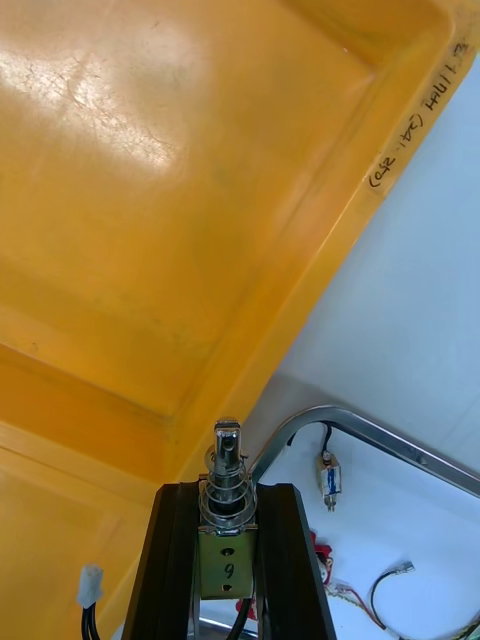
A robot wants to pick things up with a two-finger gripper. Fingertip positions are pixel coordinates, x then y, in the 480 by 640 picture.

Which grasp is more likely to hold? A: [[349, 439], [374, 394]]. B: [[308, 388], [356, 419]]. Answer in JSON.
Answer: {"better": "A", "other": "too_narrow"}

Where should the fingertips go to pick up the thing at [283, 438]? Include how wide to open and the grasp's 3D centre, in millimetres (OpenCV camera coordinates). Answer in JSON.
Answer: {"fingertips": [[358, 443], [375, 397]], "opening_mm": 40, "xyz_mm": [103, 84, 297]}

